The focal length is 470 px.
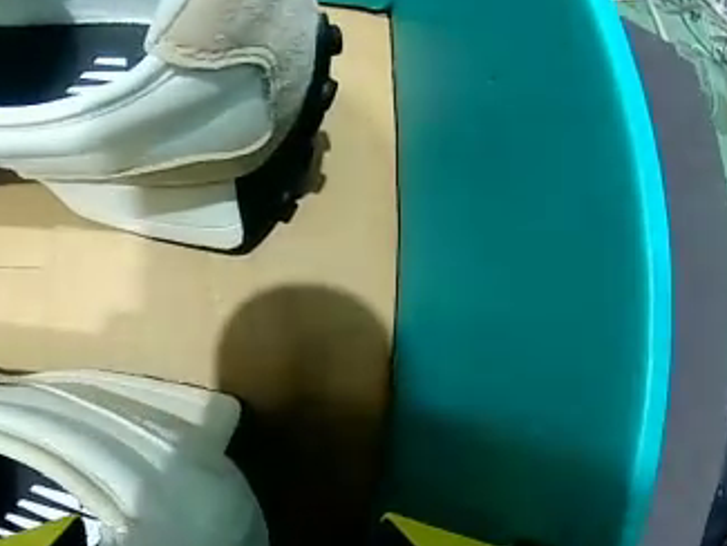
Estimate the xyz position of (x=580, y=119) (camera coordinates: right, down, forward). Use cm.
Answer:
(4.4, -3.1, 8.4)

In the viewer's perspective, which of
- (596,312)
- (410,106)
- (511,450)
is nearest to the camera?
(596,312)

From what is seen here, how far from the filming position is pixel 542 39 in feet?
0.308

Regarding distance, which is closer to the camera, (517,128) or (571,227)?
(571,227)

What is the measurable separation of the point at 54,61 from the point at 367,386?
0.580 ft

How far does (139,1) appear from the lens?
132 mm

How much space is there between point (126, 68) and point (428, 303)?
0.133m

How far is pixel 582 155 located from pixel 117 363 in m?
0.173

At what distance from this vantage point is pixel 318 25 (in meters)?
0.111

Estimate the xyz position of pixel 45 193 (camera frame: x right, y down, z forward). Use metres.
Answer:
(-0.132, -0.040, 0.169)

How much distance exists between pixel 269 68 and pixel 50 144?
55mm

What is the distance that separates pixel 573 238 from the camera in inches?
3.44

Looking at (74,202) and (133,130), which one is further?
(74,202)

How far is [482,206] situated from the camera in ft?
0.421

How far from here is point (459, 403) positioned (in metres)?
0.130

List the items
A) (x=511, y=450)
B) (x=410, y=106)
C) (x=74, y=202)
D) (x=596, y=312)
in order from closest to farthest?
(x=596, y=312) < (x=511, y=450) < (x=74, y=202) < (x=410, y=106)

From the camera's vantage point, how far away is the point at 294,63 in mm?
108

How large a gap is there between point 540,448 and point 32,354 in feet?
0.610

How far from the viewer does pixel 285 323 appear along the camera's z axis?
18.4 cm

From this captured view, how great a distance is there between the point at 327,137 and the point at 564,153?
0.127m

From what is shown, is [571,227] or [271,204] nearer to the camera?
[571,227]

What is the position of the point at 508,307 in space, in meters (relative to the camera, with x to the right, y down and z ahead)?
(0.036, 0.007, 0.111)

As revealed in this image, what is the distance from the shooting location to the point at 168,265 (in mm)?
177
